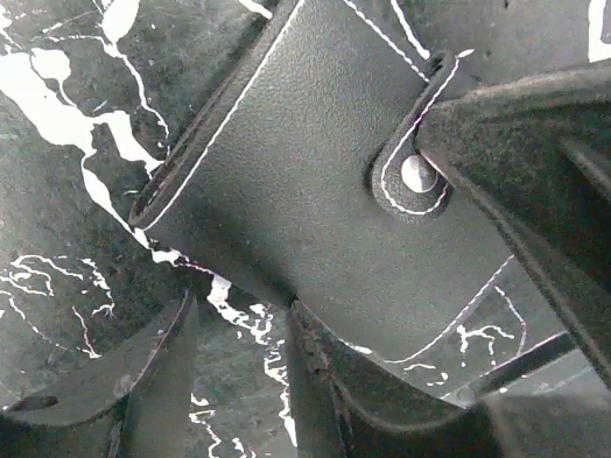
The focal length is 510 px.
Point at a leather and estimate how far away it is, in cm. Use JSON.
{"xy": [259, 202], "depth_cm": 13.2}
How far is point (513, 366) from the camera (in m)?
0.213
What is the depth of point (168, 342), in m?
0.105
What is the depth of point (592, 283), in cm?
9.3
